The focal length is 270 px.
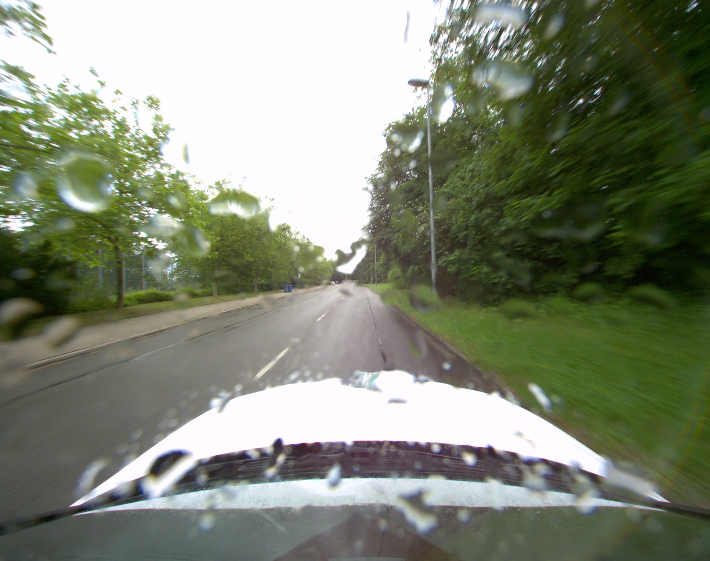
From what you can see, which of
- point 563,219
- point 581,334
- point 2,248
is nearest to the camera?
point 581,334

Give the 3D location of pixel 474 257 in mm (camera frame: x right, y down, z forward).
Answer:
(4043, -733, 9361)

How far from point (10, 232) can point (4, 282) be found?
2795 mm

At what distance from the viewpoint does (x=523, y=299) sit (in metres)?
8.16

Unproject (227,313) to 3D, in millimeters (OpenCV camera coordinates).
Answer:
(-7213, 1849, 14456)

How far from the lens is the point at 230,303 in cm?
1959

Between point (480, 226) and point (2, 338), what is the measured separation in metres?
14.9

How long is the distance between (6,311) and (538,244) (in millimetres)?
19896

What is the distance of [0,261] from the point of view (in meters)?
10.2

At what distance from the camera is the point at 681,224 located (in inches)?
197

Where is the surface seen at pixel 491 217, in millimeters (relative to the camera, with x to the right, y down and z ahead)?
(4242, -1980, 8600)

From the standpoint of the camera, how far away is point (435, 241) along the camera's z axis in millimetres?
11101

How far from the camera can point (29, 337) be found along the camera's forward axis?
779 centimetres

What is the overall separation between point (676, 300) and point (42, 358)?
1333 cm

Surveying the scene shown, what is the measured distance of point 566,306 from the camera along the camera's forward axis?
6289mm

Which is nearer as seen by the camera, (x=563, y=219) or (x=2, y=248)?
(x=563, y=219)

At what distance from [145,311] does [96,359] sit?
9853mm

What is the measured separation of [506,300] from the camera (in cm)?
854

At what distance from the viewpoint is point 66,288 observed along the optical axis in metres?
13.0

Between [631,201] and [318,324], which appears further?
[318,324]

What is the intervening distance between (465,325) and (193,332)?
8.22 meters

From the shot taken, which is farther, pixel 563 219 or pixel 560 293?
pixel 560 293

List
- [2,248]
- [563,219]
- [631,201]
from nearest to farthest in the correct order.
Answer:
[631,201], [563,219], [2,248]
